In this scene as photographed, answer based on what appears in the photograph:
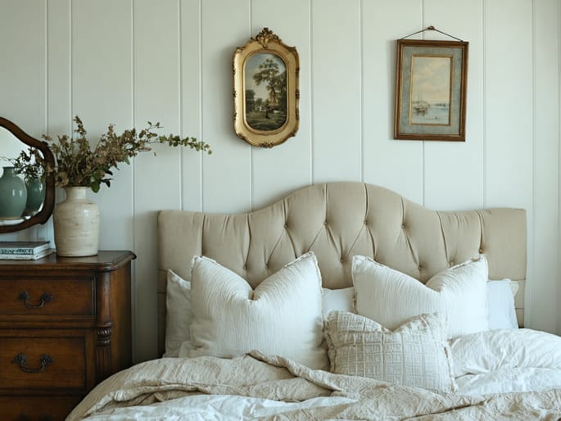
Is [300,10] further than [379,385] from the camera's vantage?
Yes

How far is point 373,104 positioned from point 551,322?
1.29 m

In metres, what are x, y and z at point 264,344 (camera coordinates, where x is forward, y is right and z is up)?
(2.09, -0.06, -0.49)

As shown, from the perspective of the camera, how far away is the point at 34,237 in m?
2.60

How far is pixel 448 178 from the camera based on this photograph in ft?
8.58

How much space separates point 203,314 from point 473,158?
140 centimetres

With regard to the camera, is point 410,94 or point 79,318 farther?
point 410,94

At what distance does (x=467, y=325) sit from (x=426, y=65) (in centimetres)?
115

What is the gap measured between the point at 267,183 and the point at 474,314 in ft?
3.35

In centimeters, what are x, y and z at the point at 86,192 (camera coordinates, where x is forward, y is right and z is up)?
(253, -85, 8)

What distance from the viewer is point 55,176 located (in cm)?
244

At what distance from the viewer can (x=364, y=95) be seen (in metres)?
2.59

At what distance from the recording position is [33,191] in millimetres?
2542

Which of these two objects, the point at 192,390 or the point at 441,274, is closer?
the point at 192,390

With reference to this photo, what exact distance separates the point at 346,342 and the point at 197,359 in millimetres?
512

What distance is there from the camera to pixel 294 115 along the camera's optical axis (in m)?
2.56

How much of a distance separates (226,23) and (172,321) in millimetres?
1317

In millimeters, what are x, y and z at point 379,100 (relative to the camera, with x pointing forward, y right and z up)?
(2591, 444, 493)

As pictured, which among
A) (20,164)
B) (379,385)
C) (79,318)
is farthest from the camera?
(20,164)

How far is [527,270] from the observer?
2.65 m

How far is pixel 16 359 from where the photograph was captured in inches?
85.5

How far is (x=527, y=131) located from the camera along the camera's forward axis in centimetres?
263

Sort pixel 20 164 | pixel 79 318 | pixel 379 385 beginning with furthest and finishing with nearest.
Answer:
1. pixel 20 164
2. pixel 79 318
3. pixel 379 385
